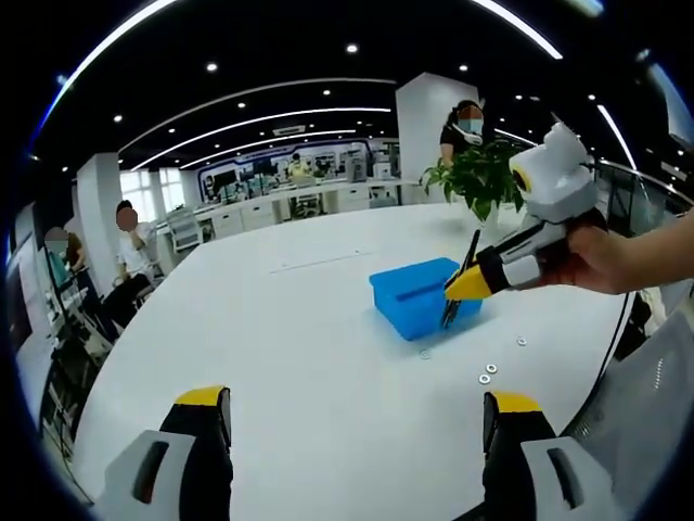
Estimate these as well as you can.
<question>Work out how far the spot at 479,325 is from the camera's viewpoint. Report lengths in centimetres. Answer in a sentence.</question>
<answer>Seen from the camera, the spot at 479,325 lies at a depth of 31.5 cm.</answer>
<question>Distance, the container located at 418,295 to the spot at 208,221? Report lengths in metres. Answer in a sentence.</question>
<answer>The container located at 418,295 and the spot at 208,221 are 2.794 m apart.</answer>
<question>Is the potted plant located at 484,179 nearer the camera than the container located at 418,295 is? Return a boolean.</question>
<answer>false</answer>
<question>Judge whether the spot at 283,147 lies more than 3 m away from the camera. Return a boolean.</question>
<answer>true</answer>
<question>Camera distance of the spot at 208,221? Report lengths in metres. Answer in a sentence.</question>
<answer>The spot at 208,221 has a depth from the camera of 2.274 m.</answer>
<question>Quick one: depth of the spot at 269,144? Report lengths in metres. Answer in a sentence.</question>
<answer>In camera coordinates, the spot at 269,144 has a depth of 4.375 m.</answer>
